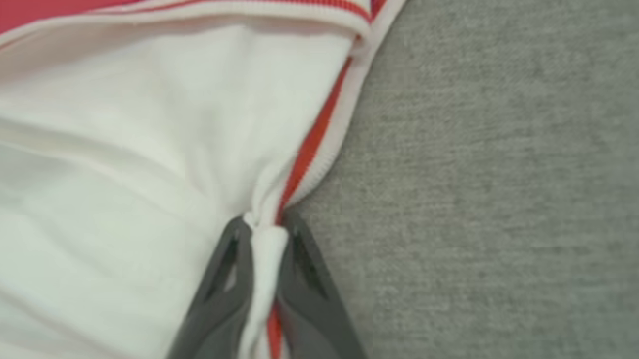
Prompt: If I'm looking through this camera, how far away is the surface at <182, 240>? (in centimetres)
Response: Close to 9.4 cm.

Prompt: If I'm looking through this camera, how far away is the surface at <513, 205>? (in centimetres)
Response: Close to 9.7 cm.

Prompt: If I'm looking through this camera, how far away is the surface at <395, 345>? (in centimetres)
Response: Close to 8.7 cm.

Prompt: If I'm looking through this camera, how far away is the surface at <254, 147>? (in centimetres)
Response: Close to 9.9 cm.

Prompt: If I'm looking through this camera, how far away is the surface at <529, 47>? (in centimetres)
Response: Close to 11.6 cm.

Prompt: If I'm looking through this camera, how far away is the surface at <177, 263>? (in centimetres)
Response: Close to 9.3 cm.

